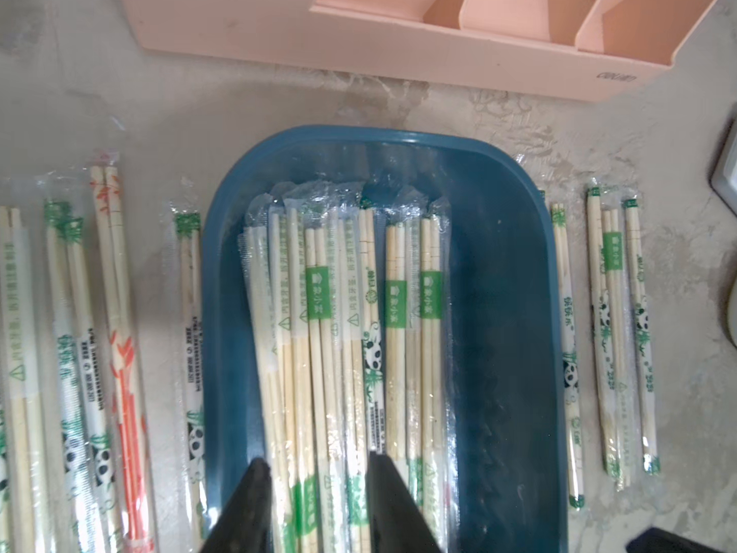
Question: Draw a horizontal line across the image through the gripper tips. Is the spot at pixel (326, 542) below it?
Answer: yes

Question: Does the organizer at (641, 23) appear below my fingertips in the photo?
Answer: no

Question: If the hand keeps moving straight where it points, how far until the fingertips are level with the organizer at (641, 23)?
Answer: 0.218 m

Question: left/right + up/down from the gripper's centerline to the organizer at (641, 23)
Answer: 0.216 m right and 0.130 m up

